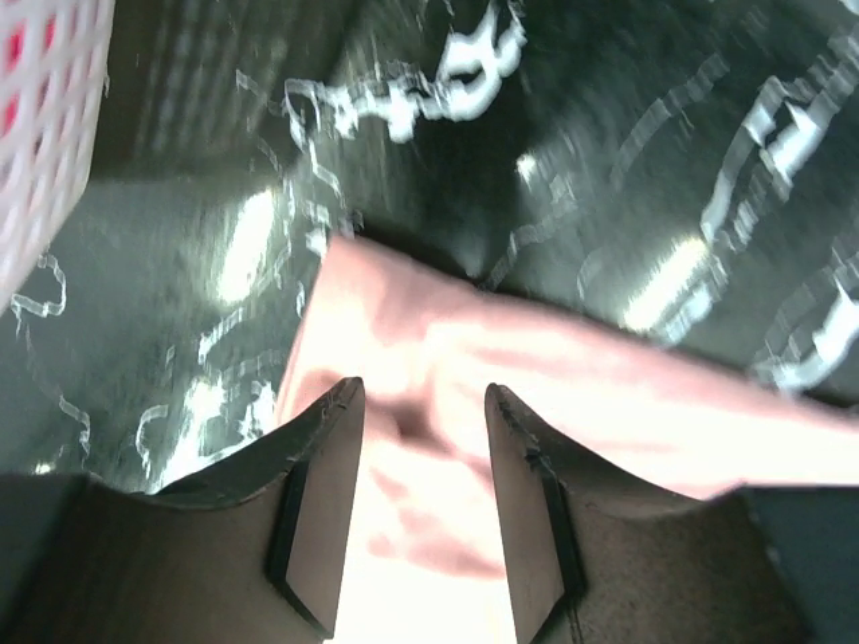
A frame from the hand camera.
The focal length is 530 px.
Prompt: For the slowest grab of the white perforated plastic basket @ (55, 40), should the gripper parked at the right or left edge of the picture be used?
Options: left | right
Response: right

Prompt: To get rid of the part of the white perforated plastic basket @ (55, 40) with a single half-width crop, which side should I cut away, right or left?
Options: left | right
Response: left

